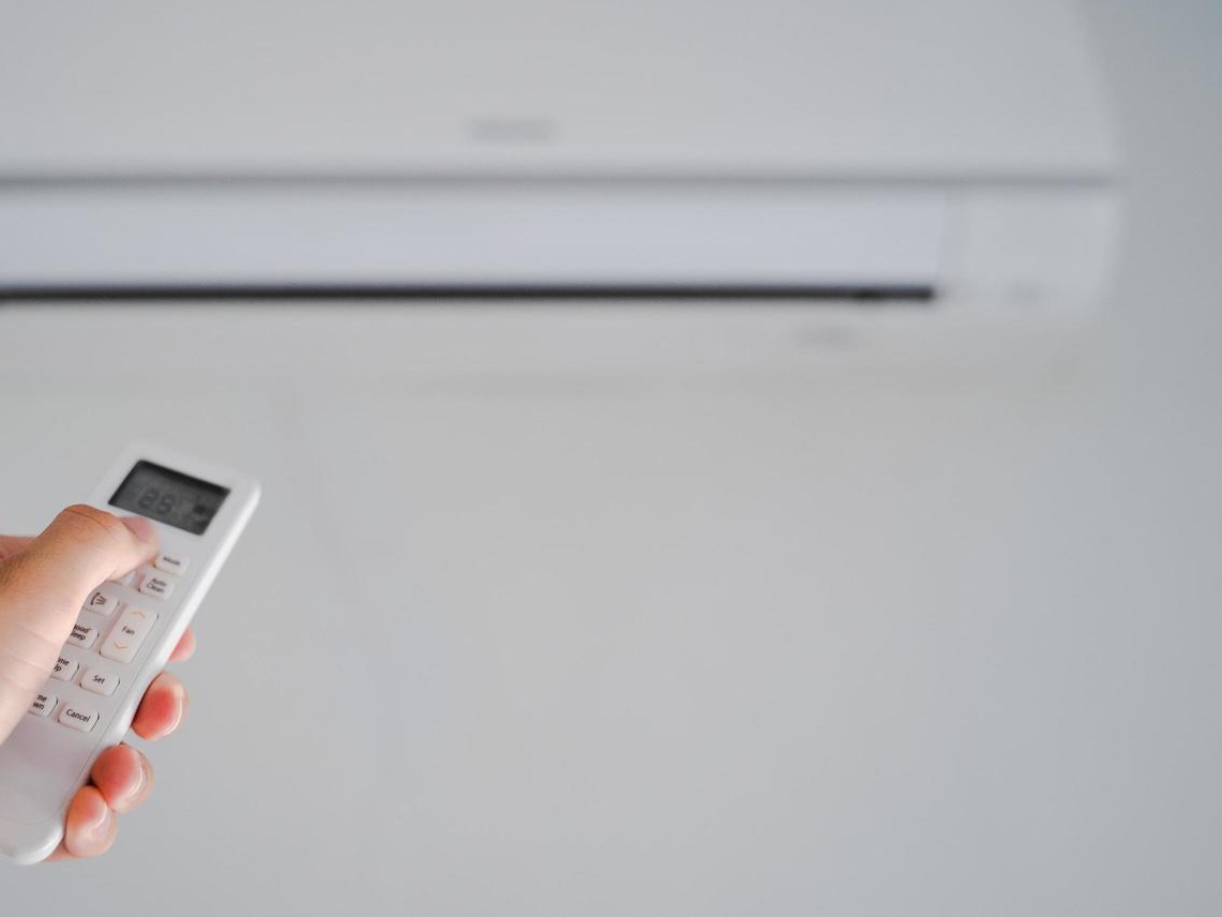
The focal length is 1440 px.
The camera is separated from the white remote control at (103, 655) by 44.4 cm.
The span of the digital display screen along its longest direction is 3.5 cm.
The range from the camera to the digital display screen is 48.3 cm.
